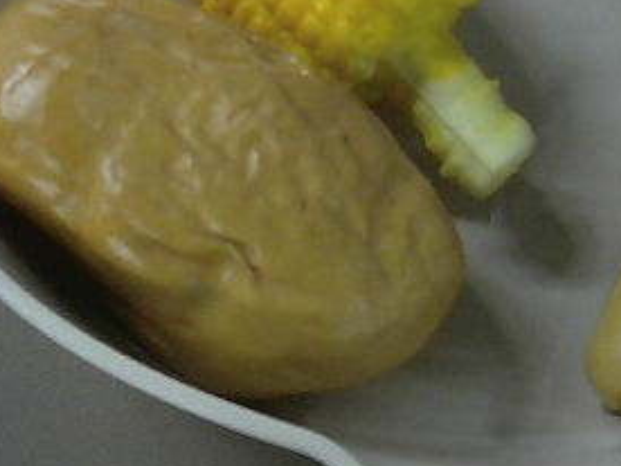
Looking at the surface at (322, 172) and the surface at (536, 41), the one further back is the surface at (536, 41).
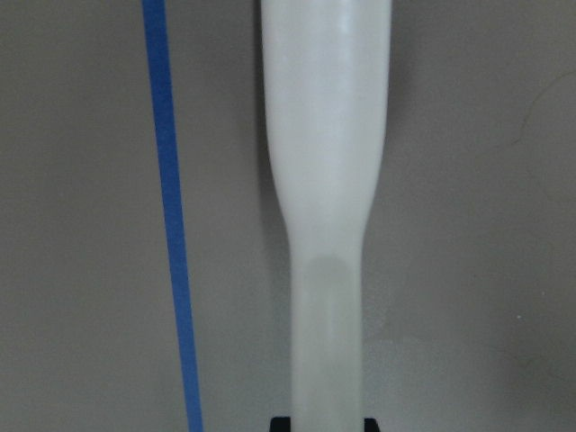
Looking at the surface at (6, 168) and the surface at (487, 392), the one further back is the surface at (487, 392).
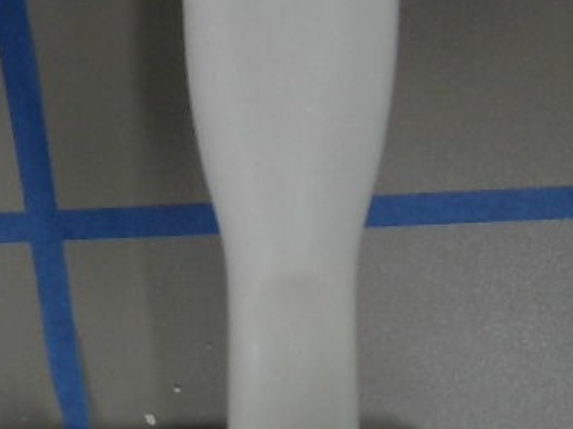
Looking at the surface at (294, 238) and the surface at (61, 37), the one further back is the surface at (61, 37).
